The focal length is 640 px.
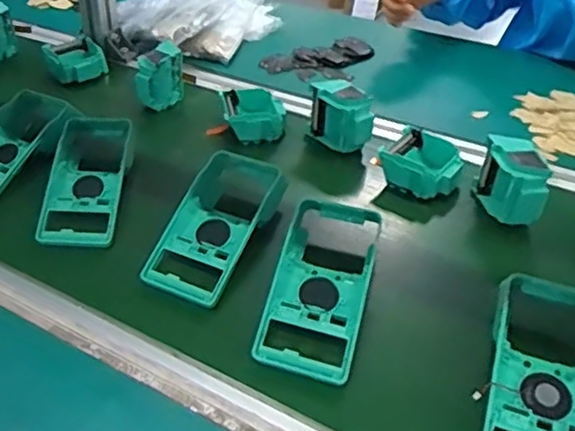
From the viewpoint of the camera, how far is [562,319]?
607mm

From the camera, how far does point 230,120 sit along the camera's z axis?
794mm

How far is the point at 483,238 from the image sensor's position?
72.5 cm

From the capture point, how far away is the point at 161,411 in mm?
514

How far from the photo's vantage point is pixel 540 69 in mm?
1121

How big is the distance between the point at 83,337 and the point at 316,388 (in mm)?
208

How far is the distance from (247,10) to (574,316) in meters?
0.69

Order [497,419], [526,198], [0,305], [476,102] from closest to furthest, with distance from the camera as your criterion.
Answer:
[497,419] → [0,305] → [526,198] → [476,102]

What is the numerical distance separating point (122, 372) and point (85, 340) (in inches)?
1.94

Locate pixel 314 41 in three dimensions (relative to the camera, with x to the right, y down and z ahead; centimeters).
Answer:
(4.4, -29.1, 107.0)

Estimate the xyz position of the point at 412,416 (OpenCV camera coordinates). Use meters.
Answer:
(0.099, 0.163, 0.561)

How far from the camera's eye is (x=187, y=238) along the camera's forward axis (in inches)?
25.39

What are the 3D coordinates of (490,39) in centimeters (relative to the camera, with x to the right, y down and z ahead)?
(36.0, -32.0, 120.4)

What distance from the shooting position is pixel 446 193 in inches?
29.43

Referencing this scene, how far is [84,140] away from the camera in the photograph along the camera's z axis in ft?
2.48

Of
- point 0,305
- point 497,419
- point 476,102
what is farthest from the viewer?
point 476,102

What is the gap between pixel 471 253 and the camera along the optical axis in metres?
0.71

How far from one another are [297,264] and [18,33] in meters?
0.67

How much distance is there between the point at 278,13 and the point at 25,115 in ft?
1.75

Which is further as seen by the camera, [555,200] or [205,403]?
[555,200]

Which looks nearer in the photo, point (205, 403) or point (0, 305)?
point (205, 403)

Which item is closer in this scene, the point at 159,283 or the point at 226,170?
the point at 159,283

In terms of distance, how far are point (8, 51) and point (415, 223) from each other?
0.70 meters
